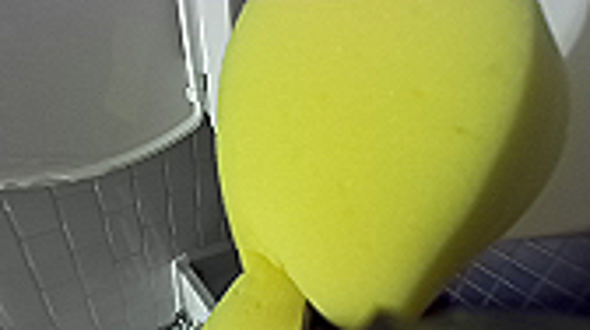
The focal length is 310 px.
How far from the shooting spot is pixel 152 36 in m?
0.384

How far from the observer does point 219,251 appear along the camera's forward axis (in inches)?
40.17

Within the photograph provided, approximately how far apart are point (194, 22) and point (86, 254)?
65.9 cm

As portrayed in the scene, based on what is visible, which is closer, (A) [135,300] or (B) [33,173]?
(B) [33,173]

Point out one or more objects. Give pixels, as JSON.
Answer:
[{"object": "sponge", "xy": [388, 149]}]

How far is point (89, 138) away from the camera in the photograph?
389 mm

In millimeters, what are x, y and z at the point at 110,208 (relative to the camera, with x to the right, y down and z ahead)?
(-425, 99, 738)

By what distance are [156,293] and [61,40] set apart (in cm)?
81.3

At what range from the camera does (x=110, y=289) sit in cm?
83.4

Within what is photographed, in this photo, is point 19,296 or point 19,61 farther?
point 19,296

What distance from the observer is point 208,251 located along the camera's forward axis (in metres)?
1.002

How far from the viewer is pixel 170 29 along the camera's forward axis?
39.0cm

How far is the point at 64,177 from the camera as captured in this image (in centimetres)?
38.5

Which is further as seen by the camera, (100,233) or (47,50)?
(100,233)

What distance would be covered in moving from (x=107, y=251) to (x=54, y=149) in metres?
0.503

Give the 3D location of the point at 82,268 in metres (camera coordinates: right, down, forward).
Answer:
(-0.508, 0.251, 0.759)

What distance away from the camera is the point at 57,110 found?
36.5 centimetres

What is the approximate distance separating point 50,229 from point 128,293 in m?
0.309
